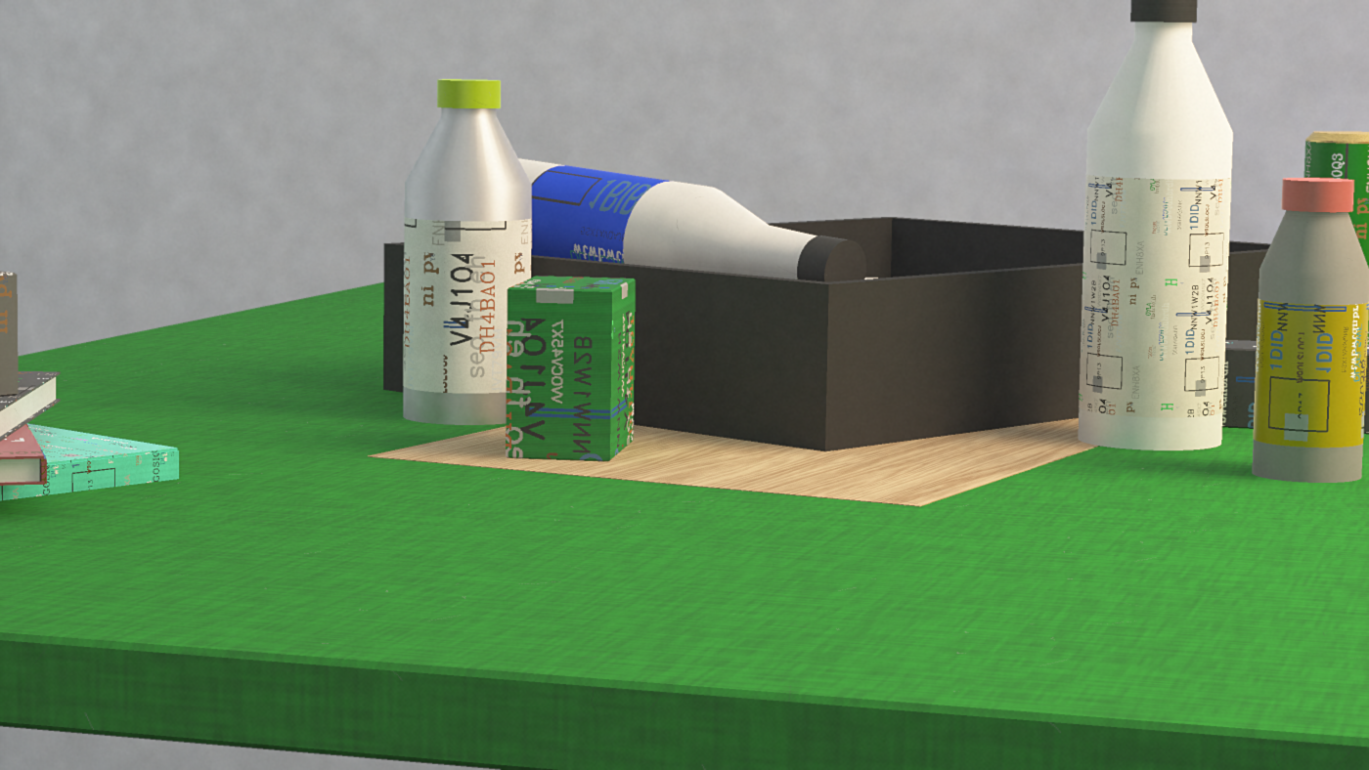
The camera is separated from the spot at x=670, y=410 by 1.47 m.
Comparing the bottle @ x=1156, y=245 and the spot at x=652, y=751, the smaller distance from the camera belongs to the spot at x=652, y=751.
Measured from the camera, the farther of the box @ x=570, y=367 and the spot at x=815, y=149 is the spot at x=815, y=149.
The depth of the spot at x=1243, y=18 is 3.81 m.
